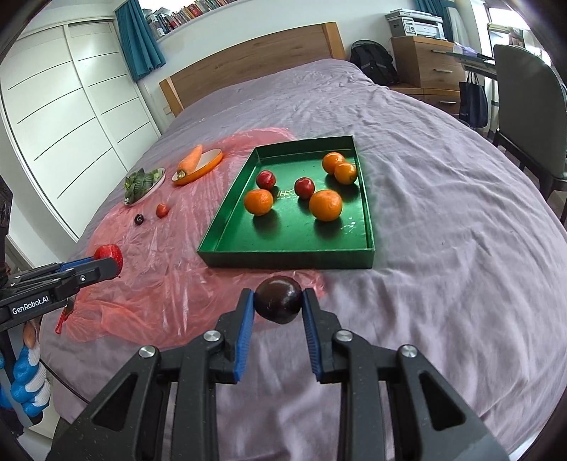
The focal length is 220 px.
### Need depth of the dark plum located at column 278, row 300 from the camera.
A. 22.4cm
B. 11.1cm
B

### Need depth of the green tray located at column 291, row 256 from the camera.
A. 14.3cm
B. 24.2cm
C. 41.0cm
B

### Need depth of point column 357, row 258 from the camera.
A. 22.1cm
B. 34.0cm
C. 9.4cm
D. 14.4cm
A

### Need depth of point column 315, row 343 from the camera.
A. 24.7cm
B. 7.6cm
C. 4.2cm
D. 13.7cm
B

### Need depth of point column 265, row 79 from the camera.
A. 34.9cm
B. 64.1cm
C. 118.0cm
C

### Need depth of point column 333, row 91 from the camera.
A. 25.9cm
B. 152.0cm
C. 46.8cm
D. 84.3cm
D

